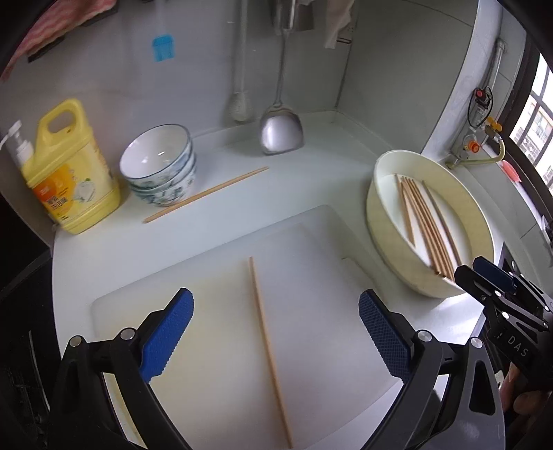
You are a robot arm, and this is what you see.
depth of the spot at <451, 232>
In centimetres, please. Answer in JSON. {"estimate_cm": 31.3}
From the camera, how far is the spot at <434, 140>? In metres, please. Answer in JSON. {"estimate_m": 0.343}
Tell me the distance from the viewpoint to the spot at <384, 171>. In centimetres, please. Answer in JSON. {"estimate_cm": 35.2}
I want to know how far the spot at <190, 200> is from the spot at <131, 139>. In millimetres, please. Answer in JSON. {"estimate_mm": 172}
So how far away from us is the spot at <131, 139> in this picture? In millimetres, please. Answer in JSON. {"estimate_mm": 293}
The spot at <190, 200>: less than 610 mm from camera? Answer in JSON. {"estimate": true}
